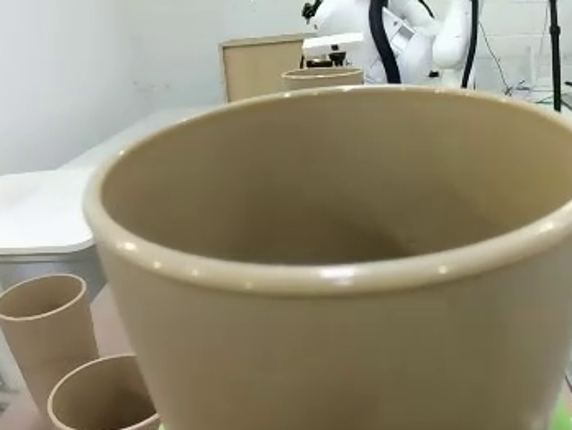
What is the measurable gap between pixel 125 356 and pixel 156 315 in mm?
348

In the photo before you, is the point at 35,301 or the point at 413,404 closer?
the point at 413,404

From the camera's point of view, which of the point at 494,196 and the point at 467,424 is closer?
the point at 467,424

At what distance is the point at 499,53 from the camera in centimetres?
282.2

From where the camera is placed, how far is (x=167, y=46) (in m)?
3.391

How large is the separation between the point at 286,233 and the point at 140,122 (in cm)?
315.5

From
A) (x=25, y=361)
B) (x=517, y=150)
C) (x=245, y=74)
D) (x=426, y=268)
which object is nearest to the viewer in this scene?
(x=426, y=268)

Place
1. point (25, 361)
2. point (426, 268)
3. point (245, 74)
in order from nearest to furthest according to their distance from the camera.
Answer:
point (426, 268) < point (25, 361) < point (245, 74)

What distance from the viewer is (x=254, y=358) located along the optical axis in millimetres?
65

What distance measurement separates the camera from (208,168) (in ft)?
0.364

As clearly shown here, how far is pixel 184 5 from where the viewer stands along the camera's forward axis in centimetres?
330.7

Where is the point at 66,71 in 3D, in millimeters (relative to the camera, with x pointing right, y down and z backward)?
(-995, -643, -2515)

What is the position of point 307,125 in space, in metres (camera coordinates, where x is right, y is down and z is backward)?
(0.004, -0.018, -0.117)

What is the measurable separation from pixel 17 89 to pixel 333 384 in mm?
2344

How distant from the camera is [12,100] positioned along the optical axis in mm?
2073

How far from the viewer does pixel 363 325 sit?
6.0 cm

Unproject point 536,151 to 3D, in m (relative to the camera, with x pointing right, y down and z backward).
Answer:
(0.042, -0.011, -0.094)

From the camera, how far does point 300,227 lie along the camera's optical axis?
123mm

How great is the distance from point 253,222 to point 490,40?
3.015 m

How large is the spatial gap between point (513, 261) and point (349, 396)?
0.93 inches

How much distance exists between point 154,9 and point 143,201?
350.6cm

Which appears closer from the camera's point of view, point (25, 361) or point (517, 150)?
point (517, 150)

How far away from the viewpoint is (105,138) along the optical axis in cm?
291.3
